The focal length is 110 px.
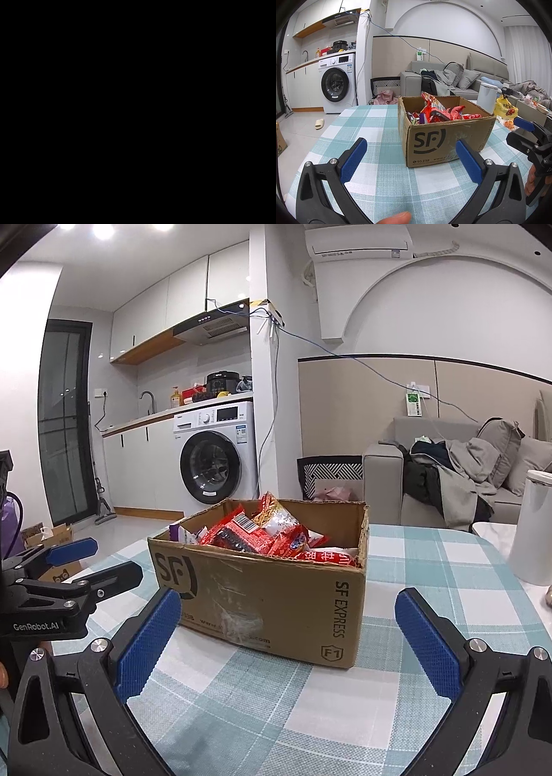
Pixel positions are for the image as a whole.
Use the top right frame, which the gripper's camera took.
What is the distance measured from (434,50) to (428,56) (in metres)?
0.19

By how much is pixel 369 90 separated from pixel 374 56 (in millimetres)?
741

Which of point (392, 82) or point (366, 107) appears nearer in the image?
point (366, 107)

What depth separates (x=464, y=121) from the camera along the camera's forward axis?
210 mm

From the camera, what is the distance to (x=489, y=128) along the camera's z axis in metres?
0.24

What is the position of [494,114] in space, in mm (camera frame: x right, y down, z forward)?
(818, 57, 805)

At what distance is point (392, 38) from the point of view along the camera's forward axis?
190.2 centimetres

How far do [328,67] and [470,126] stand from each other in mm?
2142

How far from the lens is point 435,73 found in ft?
6.09

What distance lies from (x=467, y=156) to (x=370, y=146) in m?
0.30

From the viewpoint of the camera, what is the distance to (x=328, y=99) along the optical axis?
152.5 cm

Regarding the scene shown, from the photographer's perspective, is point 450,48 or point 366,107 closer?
point 366,107

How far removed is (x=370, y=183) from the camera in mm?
186

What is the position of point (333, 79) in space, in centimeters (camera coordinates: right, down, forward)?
(-146.1, -55.0, 154.3)

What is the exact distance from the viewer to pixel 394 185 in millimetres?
191

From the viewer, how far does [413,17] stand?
177.0cm

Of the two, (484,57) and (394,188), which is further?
(484,57)

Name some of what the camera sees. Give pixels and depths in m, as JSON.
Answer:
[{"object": "washing machine", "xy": [336, 84], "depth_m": 1.586}, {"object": "grey sofa", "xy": [465, 93], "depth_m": 1.681}, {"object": "teal-and-white checked table", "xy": [379, 172], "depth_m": 0.223}, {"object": "brown SF cardboard box", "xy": [441, 143], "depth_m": 0.221}]
